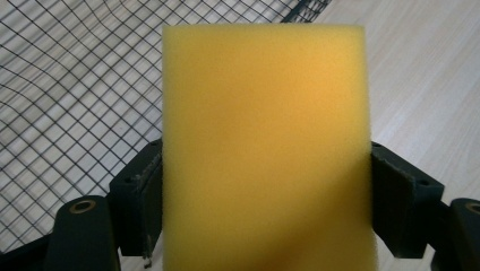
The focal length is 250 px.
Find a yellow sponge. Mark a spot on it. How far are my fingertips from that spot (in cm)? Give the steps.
Where the fingertips would meet: at (262, 149), depth ≈ 11.2 cm
Yellow sponge: at (266, 147), depth ≈ 7.3 cm
Ahead = object depth - fingertip depth = 7.3 - 11.2 = -3.9 cm
Right of the fingertips ≈ -0.2 cm
Down from the fingertips ≈ -0.3 cm
Straight-line distance = sqrt(ahead^2 + right^2 + down^2) = sqrt((-3.9)^2 + (-0.2)^2 + (-0.3)^2) = 3.9 cm
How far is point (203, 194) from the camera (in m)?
0.073
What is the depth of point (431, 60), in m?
0.232
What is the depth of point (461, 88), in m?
0.227
